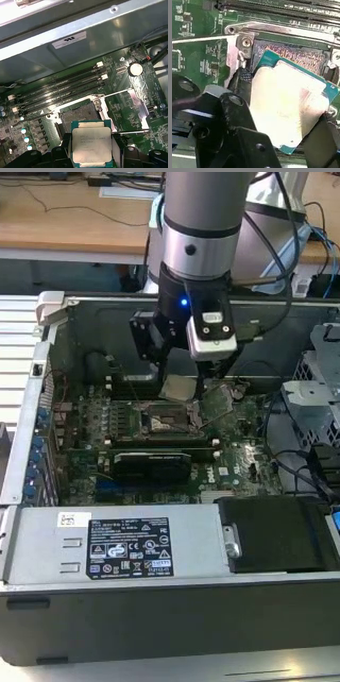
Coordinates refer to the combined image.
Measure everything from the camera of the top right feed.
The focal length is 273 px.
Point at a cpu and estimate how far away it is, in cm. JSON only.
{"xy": [287, 104], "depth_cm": 14.3}
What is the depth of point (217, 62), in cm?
21.4
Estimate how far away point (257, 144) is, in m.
0.087
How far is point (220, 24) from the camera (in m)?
0.198
